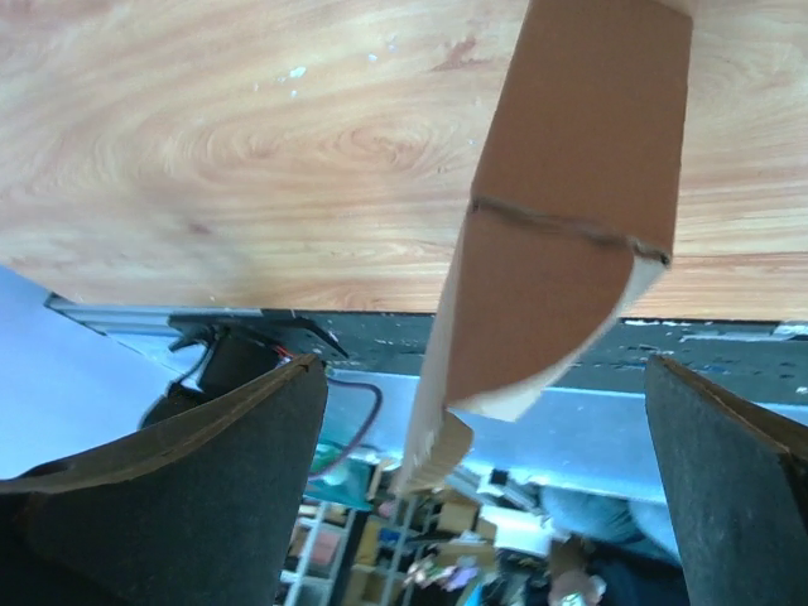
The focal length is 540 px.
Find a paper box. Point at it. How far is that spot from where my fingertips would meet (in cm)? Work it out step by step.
Where the fingertips would meet: at (462, 365), depth ≈ 14.9 cm
Paper box: at (562, 255), depth ≈ 12.6 cm
Ahead = object depth - fingertip depth = 12.6 - 14.9 = -2.3 cm
Right of the fingertips ≈ 2.4 cm
Down from the fingertips ≈ -2.8 cm
Total distance = √(ahead² + right² + down²) = √((-2.3)² + 2.4² + (-2.8)²) = 4.3 cm
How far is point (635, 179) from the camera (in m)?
0.13
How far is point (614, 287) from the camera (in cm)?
12.4
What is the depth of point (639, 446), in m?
0.58
